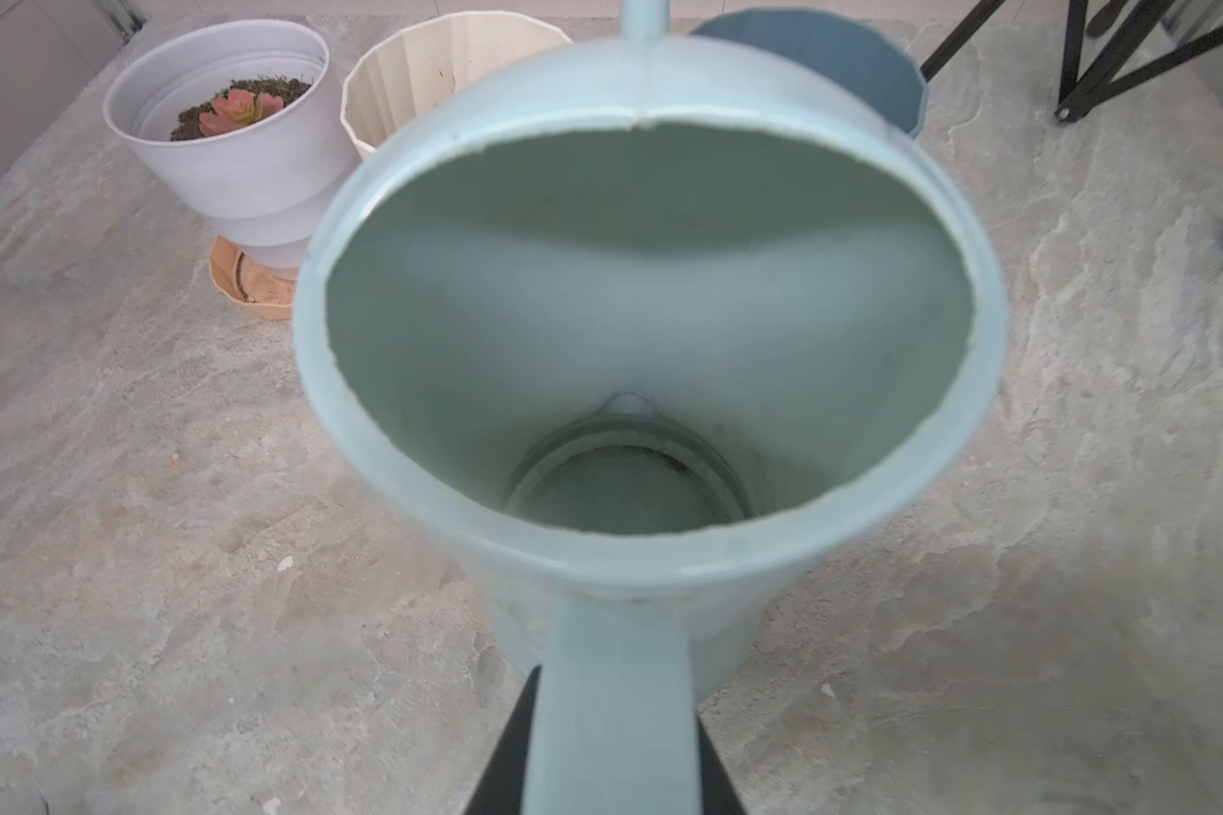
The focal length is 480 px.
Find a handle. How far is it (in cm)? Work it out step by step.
Position in the image: (613, 741)
Endpoints: (537, 704), (693, 704)
Apparent size = 693 - 537 = 156 px
Real size ≈ 1.8 cm
Depth = focal length · real size / apparent size = 480 · 1.8 / 156 = 5.5 cm
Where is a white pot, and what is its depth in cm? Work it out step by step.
Position in the image: (257, 178)
Endpoints: (182, 200), (328, 50)
Apparent size = √((328 - 182)² + (200 - 50)²) = 209 px
Real size ≈ 12.1 cm
Depth = focal length · real size / apparent size = 480 · 12.1 / 209 = 27.8 cm
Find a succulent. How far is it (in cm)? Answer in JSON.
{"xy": [243, 108], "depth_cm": 31.1}
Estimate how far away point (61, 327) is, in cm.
37.4
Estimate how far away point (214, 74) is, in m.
0.323
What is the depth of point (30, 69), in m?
0.548
